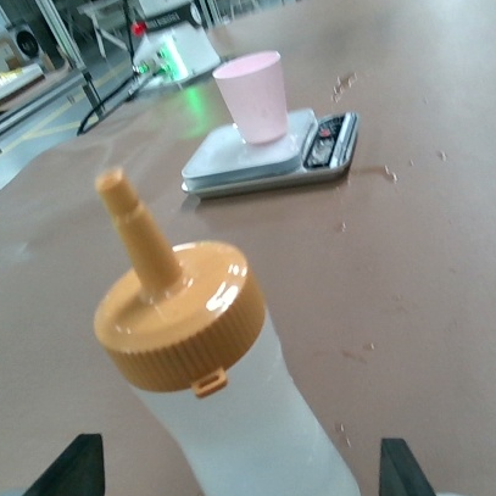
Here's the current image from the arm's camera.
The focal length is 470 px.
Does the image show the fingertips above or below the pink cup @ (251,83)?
Below
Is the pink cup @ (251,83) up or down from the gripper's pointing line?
Up
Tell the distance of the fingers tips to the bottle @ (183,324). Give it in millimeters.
60 millimeters
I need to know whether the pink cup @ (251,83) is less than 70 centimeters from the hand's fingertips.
Yes
